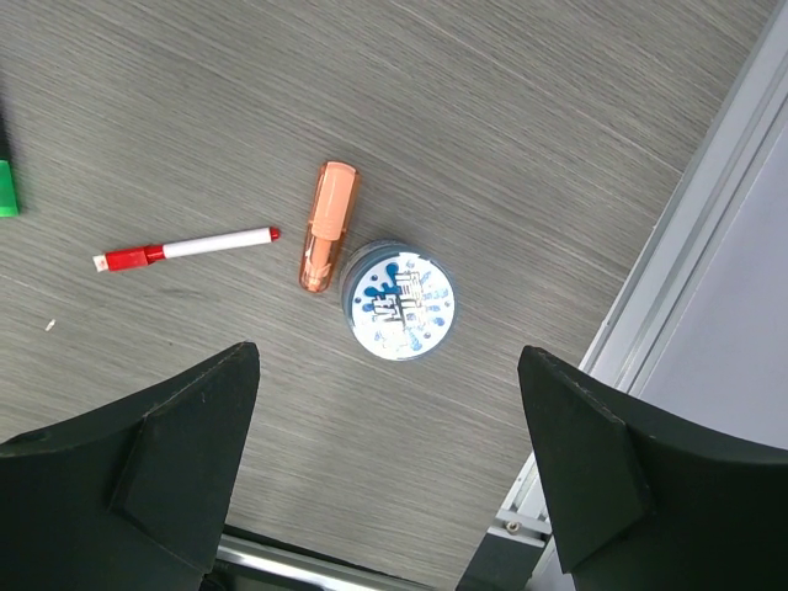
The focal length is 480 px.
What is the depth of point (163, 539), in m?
0.088
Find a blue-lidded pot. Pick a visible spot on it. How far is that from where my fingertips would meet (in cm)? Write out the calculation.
Where the fingertips would meet: pixel (386, 353), depth ≈ 14.9 cm
Blue-lidded pot: pixel (398, 292), depth ≈ 26.7 cm
Forward = object depth - fingertip depth = 26.7 - 14.9 = 11.8 cm
Right of the fingertips ≈ 0.4 cm
Down from the fingertips ≈ -1.9 cm
Straight-line distance = √(forward² + right² + down²) = √(11.8² + 0.4² + (-1.9)²) = 12.0 cm
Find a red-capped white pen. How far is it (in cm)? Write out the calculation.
Pixel: (143, 255)
Edge pixels: (95, 265), (278, 230)
Size in the image = √((278 - 95)² + (265 - 230)²) = 186 px
Physical size ≈ 11.2 cm
Distance from the camera = focal length · physical size / size in the image = 480 · 11.2 / 186 = 28.9 cm
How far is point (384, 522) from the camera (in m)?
0.374
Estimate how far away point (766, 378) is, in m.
0.337
